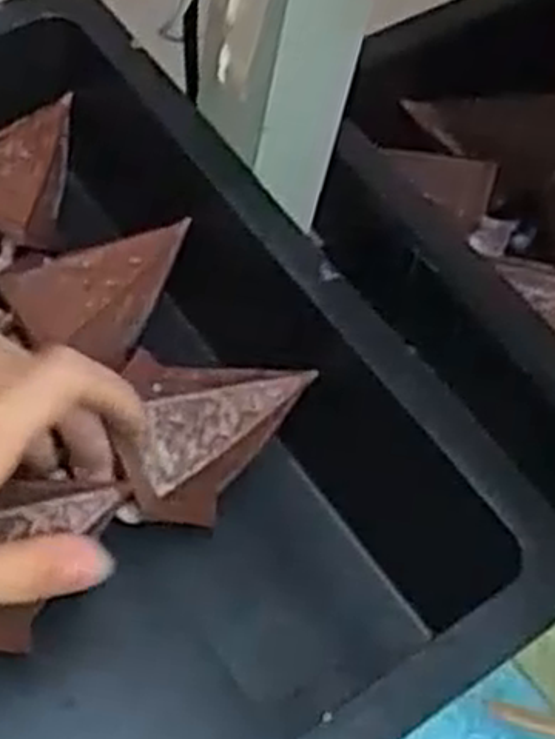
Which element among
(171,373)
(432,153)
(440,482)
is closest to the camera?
(171,373)

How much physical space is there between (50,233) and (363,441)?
0.748 ft

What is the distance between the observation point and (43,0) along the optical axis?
0.476 metres

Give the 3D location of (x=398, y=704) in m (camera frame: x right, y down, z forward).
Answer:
(0.034, 0.096, 0.362)

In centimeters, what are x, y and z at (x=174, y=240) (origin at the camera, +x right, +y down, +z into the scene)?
(-4.0, -5.0, 46.7)

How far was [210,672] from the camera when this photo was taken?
45.5cm

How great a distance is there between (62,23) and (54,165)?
0.192ft

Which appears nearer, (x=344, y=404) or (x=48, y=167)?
(x=48, y=167)

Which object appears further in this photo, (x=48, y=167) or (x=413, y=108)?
(x=413, y=108)

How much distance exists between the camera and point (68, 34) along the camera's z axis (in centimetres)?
47.3

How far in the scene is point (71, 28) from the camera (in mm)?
473

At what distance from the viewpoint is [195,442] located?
1.430 ft

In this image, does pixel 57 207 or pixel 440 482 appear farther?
pixel 440 482

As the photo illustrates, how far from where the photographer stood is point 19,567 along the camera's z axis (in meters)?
0.362

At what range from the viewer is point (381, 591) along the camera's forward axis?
466mm

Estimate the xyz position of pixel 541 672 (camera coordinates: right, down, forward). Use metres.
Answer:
(0.097, 0.111, 0.468)

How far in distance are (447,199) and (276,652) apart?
0.680 feet

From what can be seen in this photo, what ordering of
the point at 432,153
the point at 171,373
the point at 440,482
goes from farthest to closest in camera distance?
the point at 440,482 → the point at 432,153 → the point at 171,373

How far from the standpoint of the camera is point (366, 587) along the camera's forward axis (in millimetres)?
466

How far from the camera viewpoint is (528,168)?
56.3 cm

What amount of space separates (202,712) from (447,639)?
0.390 ft

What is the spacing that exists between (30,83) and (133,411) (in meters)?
0.161

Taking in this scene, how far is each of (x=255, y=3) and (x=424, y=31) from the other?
0.174 meters
